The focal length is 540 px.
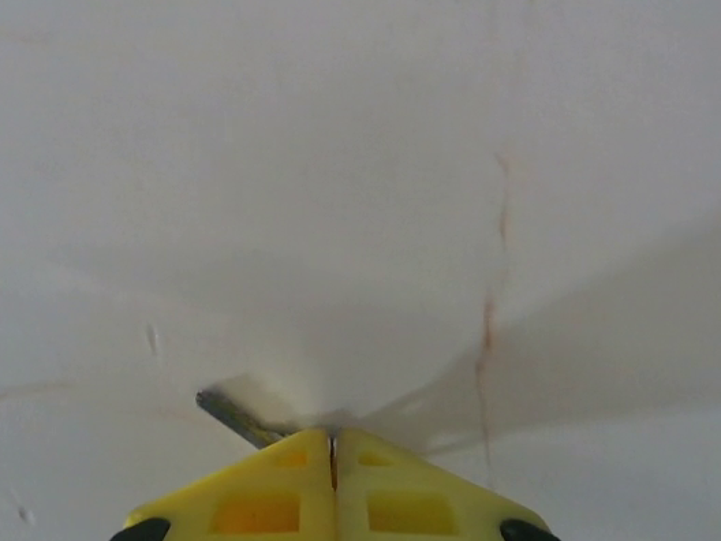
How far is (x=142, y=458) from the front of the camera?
101 mm

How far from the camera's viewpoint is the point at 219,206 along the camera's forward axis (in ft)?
0.29

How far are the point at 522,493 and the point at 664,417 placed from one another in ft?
0.09

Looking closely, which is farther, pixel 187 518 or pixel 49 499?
pixel 49 499

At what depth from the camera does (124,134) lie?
0.09 m

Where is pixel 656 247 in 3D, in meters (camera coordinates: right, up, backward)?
(0.047, 0.004, -0.089)

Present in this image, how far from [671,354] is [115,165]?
3.88 inches

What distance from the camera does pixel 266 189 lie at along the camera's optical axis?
87 millimetres

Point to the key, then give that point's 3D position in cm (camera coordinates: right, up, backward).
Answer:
(236, 415), at (-2.3, -2.7, -9.8)

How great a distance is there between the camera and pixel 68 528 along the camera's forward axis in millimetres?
105

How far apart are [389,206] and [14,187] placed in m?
0.06

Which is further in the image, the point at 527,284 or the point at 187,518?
the point at 527,284

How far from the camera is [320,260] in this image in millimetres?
90

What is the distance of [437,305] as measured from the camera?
0.301 ft

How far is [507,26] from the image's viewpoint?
81mm

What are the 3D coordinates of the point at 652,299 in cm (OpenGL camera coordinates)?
(4.8, -0.5, -9.1)
